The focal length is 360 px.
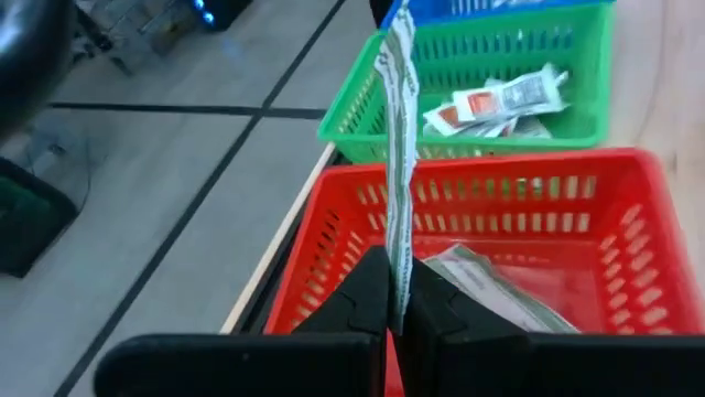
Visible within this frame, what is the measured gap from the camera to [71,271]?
1849mm

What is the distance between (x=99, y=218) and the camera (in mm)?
2045

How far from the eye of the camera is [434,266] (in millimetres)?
199

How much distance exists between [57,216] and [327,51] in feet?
6.234

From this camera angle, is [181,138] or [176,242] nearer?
[176,242]

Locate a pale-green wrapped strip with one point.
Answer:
[398, 143]

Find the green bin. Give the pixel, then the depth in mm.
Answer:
(484, 105), 230 mm

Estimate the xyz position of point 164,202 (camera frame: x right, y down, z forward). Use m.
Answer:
(-1.010, 0.004, 1.887)

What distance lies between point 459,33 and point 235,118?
2049 millimetres

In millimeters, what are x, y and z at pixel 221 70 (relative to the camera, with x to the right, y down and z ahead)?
(-968, -959, 2588)

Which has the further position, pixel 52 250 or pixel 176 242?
pixel 52 250

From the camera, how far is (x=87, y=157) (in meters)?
2.584

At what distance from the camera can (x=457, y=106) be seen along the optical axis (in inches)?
9.25

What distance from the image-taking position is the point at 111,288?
5.407 feet

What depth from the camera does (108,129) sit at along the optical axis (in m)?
2.737

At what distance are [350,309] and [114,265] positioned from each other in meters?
2.070

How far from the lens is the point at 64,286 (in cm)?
179.9

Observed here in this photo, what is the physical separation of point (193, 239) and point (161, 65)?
2.254 m

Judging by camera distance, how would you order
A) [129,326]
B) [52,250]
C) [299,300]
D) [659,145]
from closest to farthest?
1. [299,300]
2. [659,145]
3. [129,326]
4. [52,250]
